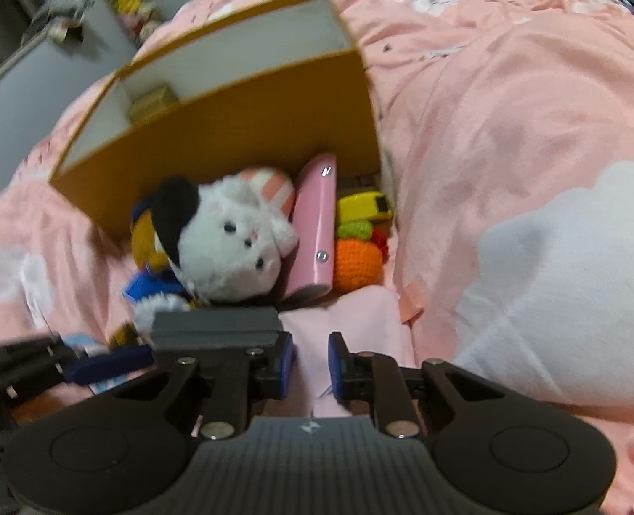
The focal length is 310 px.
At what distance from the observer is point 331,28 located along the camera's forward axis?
1.029 ft

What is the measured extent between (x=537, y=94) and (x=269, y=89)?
169mm

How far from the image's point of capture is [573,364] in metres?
0.073

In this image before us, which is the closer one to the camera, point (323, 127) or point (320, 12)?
point (323, 127)

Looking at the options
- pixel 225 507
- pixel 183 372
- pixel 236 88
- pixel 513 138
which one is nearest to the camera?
pixel 225 507

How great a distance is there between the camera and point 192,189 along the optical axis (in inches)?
7.24

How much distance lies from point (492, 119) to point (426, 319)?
12.1 cm

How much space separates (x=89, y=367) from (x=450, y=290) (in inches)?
7.68

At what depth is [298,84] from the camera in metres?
0.183

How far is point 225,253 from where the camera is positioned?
176 mm

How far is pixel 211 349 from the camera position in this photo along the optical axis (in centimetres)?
13.7

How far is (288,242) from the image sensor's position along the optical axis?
20.0cm

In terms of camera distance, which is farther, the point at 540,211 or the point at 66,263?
the point at 66,263

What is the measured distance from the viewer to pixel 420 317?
6.56 inches

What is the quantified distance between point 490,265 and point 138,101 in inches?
17.83

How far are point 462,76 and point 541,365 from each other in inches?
7.92

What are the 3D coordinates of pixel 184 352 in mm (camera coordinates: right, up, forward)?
(-63, -45, 137)

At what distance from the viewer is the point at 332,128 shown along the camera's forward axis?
0.217 m

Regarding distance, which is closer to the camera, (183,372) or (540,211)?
(183,372)

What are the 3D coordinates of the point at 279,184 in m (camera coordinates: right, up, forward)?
(-0.027, 0.054, 0.227)

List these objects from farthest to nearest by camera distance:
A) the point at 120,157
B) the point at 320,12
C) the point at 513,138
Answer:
the point at 320,12, the point at 120,157, the point at 513,138

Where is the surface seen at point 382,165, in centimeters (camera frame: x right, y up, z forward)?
(5.5, 7.8, 25.5)

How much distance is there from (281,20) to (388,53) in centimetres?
14.2
